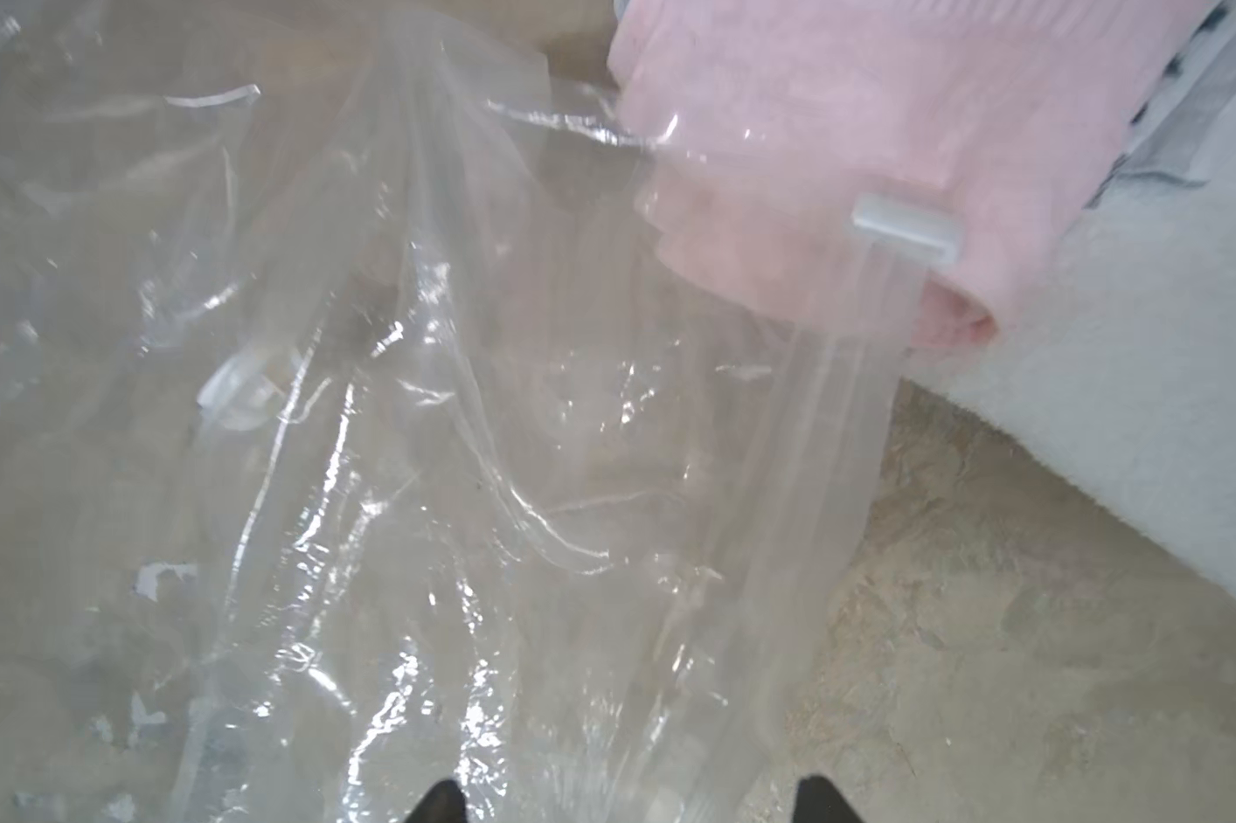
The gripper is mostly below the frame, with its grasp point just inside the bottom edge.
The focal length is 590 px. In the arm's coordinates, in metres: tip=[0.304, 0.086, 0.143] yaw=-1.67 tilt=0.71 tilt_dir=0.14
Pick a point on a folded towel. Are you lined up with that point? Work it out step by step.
Folded towel: pixel (836, 72)
Spot straight below the gripper: (696, 704)
Gap right in the image ≈ 0.054 m
Gap up in the image ≈ 0.194 m
Image right, in the arm's axes = (cos(yaw), sin(yaw)) = (cos(-1.67), sin(-1.67)) = (-0.099, -0.995)
Image up, in the arm's axes = (-sin(yaw), cos(yaw)) = (0.995, -0.099)
Move = gap right * image right + gap up * image up = 0.054 * (-0.099, -0.995) + 0.194 * (0.995, -0.099) = (0.188, -0.073) m
Target = tip + move = (0.304, 0.086) + (0.188, -0.073) = (0.492, 0.013) m
Length of the move = sqrt(0.188^2 + (-0.073)^2) = 0.202 m
Lined up (within 0.02 m)? 0.202 >= 0.02, so no
